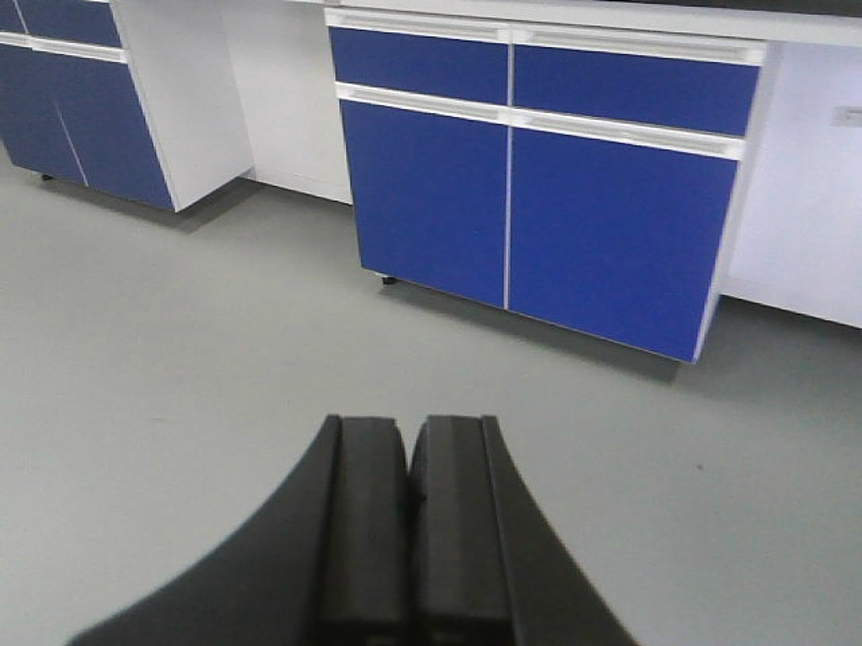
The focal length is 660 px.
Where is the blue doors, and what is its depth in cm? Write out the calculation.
Location: (538, 202)
Opposite edges: (511, 228), (714, 261)
Size in pixels = sqrt((714 - 511)^2 + (261 - 228)^2) = 206 px
Physical size ≈ 36.4 cm
Distance from the camera = focal length * physical size / size in pixels = 660 * 36.4 / 206 = 116.6 cm
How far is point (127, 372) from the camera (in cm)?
149.2
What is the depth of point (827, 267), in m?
1.311
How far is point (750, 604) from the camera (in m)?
0.994
